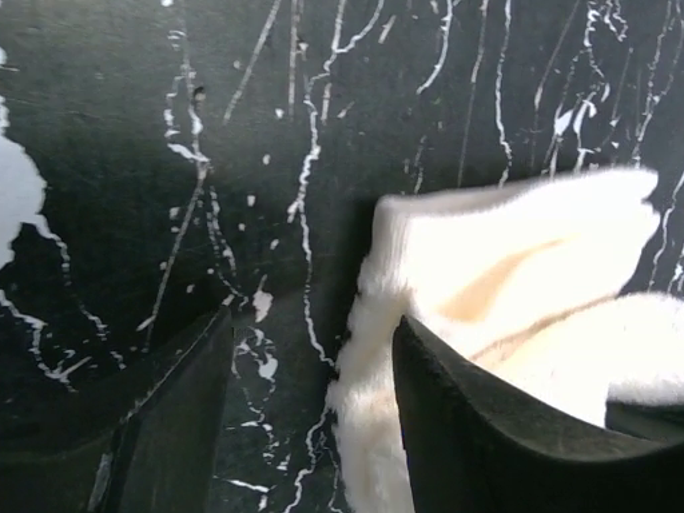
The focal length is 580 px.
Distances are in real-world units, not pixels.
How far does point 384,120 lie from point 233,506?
127 mm

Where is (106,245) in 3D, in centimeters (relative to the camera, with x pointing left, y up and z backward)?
(5.1, 0.2, -12.3)

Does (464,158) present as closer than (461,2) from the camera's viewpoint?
No

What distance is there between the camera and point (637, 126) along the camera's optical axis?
235 millimetres

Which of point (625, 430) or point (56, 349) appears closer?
point (56, 349)

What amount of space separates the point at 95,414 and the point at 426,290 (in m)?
0.112

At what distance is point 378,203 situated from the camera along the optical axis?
16.5cm

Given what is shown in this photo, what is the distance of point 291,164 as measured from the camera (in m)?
0.143

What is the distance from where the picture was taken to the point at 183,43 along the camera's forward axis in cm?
11.5

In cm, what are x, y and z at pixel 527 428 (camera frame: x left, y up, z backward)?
(-2.4, -2.2, -7.5)

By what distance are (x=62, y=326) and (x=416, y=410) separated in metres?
0.078

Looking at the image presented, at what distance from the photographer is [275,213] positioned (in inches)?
5.74

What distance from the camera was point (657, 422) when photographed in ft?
0.709

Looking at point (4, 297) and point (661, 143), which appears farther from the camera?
point (661, 143)

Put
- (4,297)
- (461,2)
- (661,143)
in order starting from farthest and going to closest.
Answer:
(661,143) → (461,2) → (4,297)

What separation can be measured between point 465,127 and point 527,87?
0.028 metres

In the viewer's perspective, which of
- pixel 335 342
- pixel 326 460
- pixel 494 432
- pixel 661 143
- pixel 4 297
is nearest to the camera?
pixel 494 432

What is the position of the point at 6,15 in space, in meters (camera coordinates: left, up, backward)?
(0.058, 0.041, -0.095)

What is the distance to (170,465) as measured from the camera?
92 mm

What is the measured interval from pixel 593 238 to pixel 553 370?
50 millimetres

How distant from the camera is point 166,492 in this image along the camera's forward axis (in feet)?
0.296

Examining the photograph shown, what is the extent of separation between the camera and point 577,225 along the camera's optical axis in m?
0.205

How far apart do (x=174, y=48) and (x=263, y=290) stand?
2.59 inches
